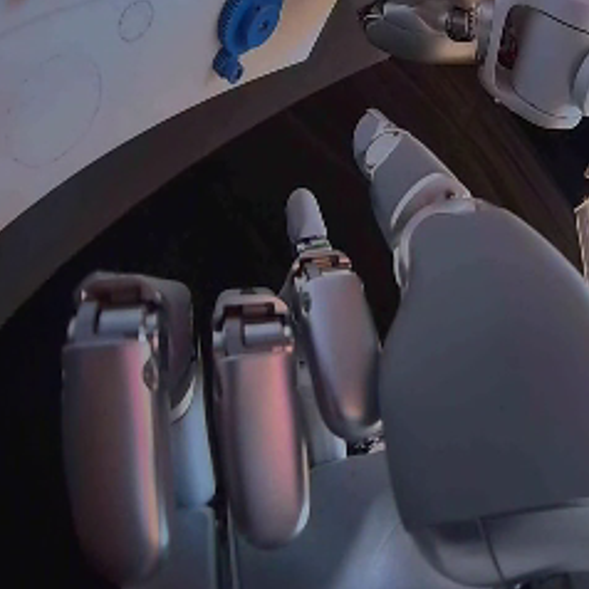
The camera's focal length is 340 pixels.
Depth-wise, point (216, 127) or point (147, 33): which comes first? point (147, 33)
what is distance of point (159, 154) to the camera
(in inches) around 11.8 in
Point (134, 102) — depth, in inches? around 8.6 in
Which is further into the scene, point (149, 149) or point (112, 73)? point (149, 149)
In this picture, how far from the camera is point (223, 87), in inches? around 11.7 in
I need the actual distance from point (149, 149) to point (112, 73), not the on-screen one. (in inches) around 4.0 in
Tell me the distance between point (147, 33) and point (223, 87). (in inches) around 4.8 in
